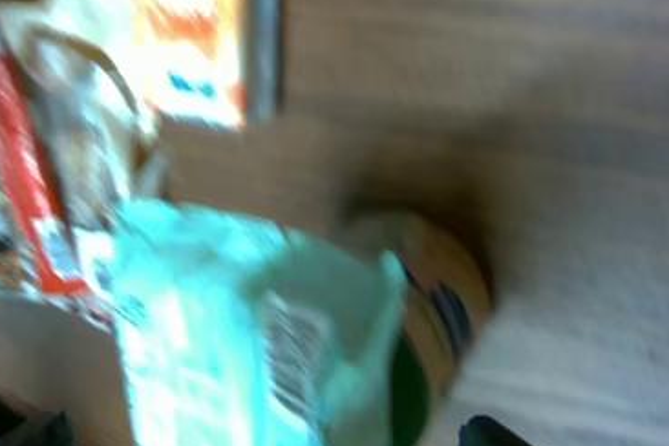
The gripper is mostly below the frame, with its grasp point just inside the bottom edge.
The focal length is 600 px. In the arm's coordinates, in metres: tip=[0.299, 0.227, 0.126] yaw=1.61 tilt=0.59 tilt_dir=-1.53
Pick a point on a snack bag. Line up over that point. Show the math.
Snack bag: at (258, 320)
Going straight down, the gripper lands at: (366, 338)
Gap right in the image ≈ -0.020 m
Gap up in the image ≈ 0.002 m
Image right, in the arm's axes = (cos(yaw), sin(yaw)) = (cos(1.61), sin(1.61)) = (-0.039, 0.999)
Image up, in the arm's axes = (-sin(yaw), cos(yaw)) = (-0.999, -0.039)
Move = gap right * image right + gap up * image up = -0.020 * (-0.039, 0.999) + 0.002 * (-0.999, -0.039) = (-0.001, -0.020) m
New position = tip + move = (0.299, 0.227) + (-0.001, -0.020) = (0.298, 0.207) m
Distance to move = sqrt((-0.001)^2 + (-0.020)^2) = 0.02002 m
Already lined up (within 0.02 m)? 0.02002 >= 0.02, so no
